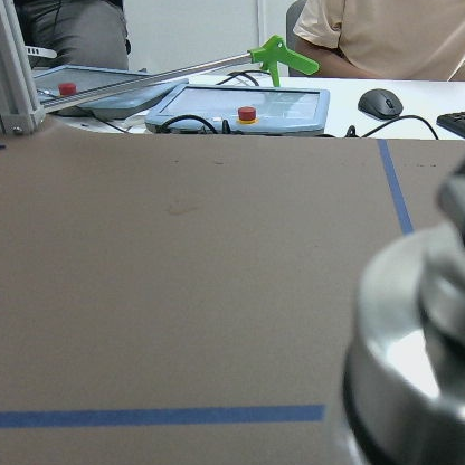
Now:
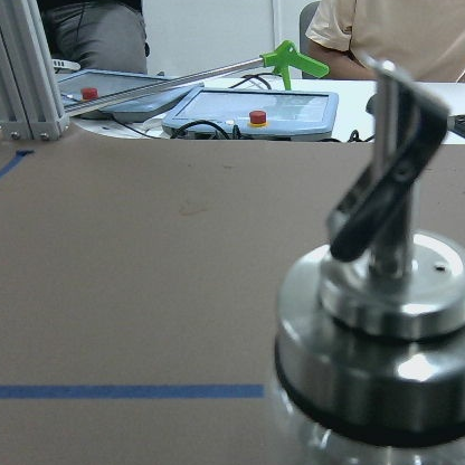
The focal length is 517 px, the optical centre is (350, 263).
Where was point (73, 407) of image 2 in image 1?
[46, 438]
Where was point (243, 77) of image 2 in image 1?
[229, 75]
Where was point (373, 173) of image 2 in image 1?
moved
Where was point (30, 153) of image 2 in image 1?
[2, 148]
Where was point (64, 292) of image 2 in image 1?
[36, 301]
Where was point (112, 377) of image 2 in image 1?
[92, 400]
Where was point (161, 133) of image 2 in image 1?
[144, 130]
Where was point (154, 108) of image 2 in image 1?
[136, 105]
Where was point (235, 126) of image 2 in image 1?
[224, 121]
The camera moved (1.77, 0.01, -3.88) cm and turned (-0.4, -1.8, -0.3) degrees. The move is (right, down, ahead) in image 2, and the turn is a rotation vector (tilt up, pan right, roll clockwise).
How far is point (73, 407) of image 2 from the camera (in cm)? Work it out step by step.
Match in image 1: (46, 438)
Lens distortion: small
Corrected for the turn = (46, 438) rotated by (0.4, 1.8, 0.3) degrees = (67, 429)
Disparity in y = 429 − 407 = 22 px
Pixels from centre = 429 − 263 = 166 px
Depth = (focal length × move down − pixels from centre × move ahead) / disparity = (517 × 0.01 − 166 × (-3.88)) / 22 = (5.17 − (-644.08)) / 22 = 649.25 / 22 = 29.5 cm
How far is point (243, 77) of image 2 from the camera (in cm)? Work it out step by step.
Match in image 1: (229, 75)
Lens distortion: small
Corrected for the turn = (229, 75) rotated by (0.4, 1.8, 0.3) degrees = (247, 72)
Disparity in y = 72 − 77 = -5 px, too small to triangulate
Depth by eye ≈ 119.0 cm
